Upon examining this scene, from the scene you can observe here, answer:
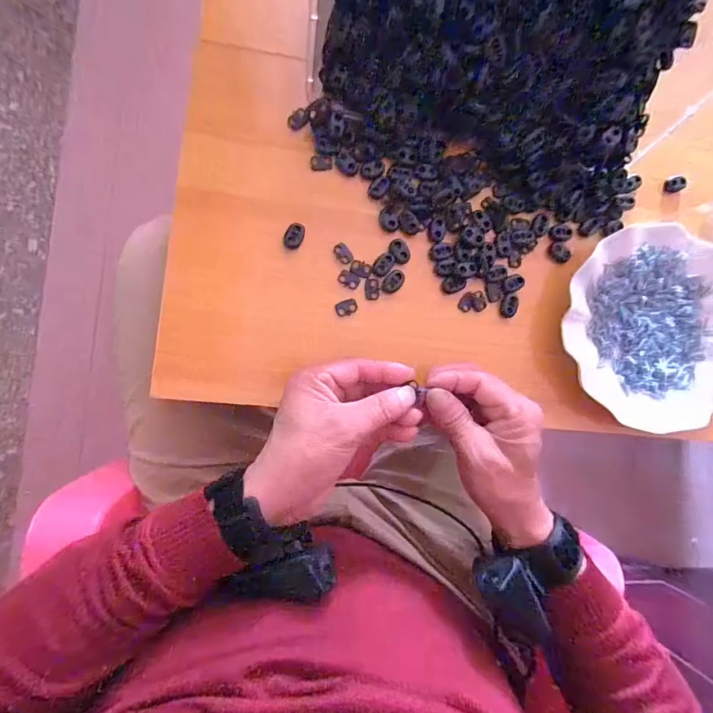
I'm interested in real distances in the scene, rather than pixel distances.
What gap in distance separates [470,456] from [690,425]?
0.744 feet

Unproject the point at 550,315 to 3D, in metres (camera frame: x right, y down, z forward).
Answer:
(0.170, -0.036, 0.344)

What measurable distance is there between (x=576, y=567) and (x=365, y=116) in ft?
1.268

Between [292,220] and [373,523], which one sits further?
[373,523]

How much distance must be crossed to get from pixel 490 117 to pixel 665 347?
0.263 meters

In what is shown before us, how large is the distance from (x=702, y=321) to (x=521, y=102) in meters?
0.263

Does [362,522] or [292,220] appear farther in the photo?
[362,522]

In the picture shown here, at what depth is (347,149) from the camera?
336 millimetres

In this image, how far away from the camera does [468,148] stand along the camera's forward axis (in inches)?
13.46

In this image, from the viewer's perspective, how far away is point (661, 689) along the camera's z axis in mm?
282

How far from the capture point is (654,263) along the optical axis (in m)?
0.360

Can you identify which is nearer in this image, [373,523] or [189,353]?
[189,353]

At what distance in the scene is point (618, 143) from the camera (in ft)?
1.120

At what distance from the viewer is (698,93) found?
0.610 meters

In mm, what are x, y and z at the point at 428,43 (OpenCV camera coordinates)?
(56, -243, 305)

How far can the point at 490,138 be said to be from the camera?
13.30 inches

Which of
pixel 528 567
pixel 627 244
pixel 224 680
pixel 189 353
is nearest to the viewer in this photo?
pixel 224 680

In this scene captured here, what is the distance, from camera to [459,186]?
34.9 cm

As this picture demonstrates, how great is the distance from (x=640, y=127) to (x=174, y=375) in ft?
1.457

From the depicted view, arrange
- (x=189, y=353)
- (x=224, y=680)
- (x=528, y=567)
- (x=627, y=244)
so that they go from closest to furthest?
(x=224, y=680) < (x=528, y=567) < (x=189, y=353) < (x=627, y=244)

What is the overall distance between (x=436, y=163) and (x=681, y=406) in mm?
307

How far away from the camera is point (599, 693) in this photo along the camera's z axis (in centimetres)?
28.5

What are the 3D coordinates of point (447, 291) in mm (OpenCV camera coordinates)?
(81, -58, 350)
